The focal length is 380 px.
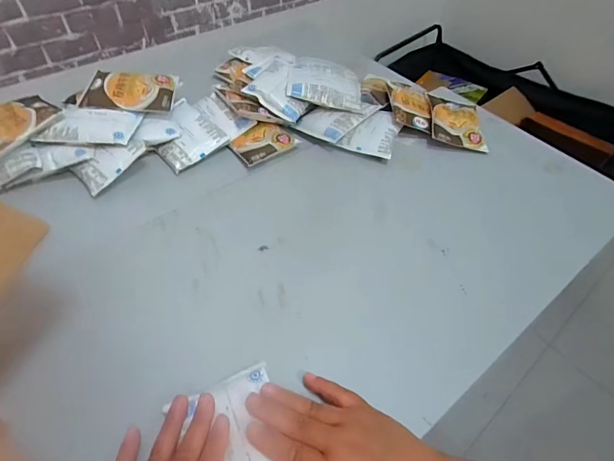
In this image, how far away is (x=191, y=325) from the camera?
1.406 ft

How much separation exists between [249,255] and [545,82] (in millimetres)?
1678

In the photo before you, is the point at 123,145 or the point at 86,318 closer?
the point at 86,318

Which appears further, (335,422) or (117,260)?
(117,260)

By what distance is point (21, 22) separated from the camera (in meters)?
0.814

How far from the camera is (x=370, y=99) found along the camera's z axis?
69.8 cm

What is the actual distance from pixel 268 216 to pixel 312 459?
308 millimetres

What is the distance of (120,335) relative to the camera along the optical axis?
412 millimetres

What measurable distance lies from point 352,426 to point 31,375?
0.308m

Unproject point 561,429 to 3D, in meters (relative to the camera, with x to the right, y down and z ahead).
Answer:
(0.888, 0.690, 1.307)

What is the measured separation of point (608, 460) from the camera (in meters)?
1.217

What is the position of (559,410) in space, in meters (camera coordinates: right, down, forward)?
(0.876, 0.622, 1.302)

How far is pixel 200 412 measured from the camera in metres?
0.336

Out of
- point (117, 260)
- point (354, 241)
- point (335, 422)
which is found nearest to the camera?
point (335, 422)

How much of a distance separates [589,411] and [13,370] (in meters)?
1.543

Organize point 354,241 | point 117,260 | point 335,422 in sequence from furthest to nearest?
point 354,241, point 117,260, point 335,422

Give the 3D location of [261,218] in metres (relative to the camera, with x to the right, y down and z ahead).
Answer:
(-0.063, -0.017, 0.529)

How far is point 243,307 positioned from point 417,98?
1.598 ft

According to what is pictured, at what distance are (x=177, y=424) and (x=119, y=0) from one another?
38.07 inches

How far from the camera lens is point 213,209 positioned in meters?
0.538

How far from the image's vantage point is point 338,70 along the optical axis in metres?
0.713

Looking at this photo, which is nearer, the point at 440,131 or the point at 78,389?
the point at 78,389

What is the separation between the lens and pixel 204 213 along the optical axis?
533 mm
